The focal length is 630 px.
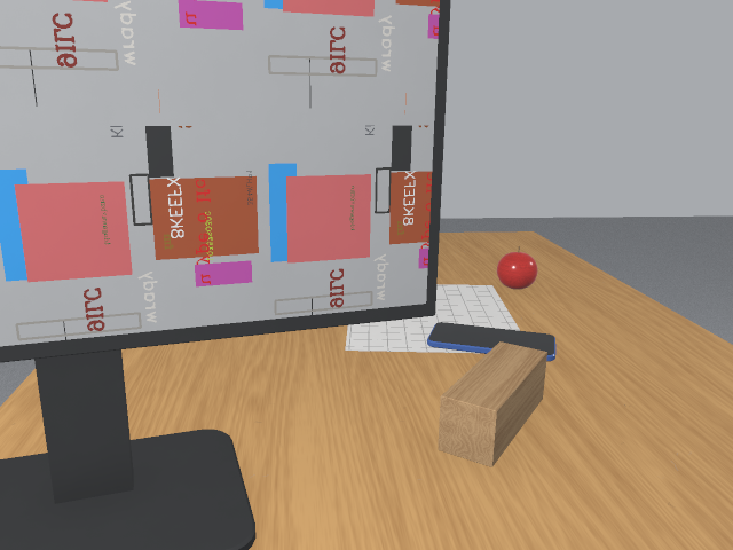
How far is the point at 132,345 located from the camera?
0.444 meters

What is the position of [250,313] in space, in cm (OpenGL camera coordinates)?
(-8.6, -2.8, -46.7)

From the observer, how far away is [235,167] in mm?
435

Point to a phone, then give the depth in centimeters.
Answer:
(487, 338), 80.0 centimeters

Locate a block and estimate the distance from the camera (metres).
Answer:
(491, 402), 0.538 metres

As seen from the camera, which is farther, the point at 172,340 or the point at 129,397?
the point at 129,397

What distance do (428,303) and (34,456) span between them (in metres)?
0.353

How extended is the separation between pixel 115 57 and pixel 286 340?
471mm

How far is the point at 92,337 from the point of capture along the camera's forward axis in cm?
43.4

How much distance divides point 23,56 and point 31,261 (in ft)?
0.415

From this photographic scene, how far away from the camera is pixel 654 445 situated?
57.9cm

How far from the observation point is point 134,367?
2.368 ft

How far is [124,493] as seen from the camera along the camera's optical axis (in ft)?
1.575

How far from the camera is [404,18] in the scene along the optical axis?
0.447 m

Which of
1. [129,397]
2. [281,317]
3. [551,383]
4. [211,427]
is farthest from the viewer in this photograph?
[551,383]

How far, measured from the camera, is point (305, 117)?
1.449 ft

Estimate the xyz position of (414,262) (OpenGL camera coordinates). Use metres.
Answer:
(0.038, 0.010, -0.501)

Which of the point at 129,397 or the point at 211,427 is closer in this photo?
the point at 211,427

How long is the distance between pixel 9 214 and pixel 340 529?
0.310 meters
